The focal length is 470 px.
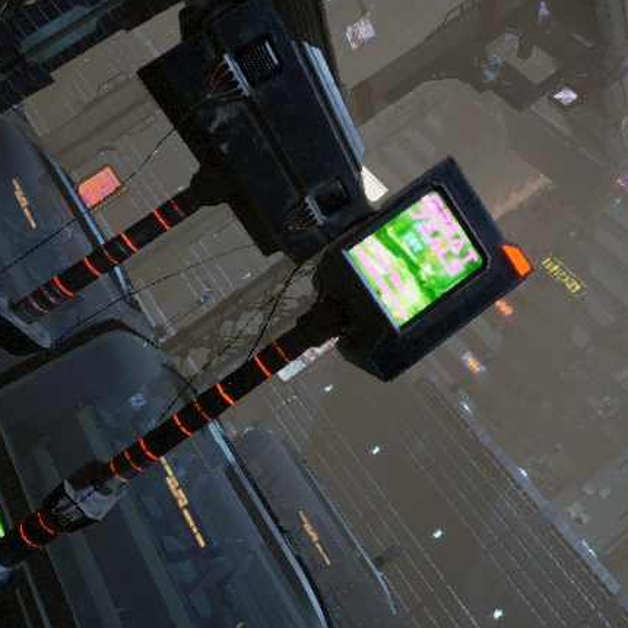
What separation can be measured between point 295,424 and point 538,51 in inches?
2235

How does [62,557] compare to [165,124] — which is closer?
[62,557]

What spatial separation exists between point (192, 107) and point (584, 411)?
4600 cm

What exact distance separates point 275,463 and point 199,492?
18395 mm

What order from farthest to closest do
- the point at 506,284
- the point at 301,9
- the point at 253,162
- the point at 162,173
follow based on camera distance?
1. the point at 162,173
2. the point at 301,9
3. the point at 253,162
4. the point at 506,284

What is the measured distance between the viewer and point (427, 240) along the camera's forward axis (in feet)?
12.0

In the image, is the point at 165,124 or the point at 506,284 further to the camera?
the point at 165,124

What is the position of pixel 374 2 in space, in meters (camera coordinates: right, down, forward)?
(8.93, -43.14, 69.55)

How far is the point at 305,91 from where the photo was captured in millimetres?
5529

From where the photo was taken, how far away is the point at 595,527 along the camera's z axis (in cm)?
3532

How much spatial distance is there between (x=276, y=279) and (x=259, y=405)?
14.0 m

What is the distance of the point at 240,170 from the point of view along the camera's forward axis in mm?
5641

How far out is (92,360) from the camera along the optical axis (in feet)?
33.5

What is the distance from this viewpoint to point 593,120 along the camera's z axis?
35.5 m

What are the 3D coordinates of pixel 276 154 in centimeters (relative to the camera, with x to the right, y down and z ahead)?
(-40, -181, 570)

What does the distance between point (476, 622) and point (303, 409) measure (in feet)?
57.0

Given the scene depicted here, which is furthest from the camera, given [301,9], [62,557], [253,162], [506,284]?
[301,9]

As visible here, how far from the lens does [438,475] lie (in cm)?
2891

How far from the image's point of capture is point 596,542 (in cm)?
3485

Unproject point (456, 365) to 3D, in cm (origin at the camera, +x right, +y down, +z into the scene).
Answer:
(1325, 487, 4178)

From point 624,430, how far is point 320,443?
31.6 meters

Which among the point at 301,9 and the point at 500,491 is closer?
the point at 301,9

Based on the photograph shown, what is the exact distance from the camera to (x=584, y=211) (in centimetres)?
4449
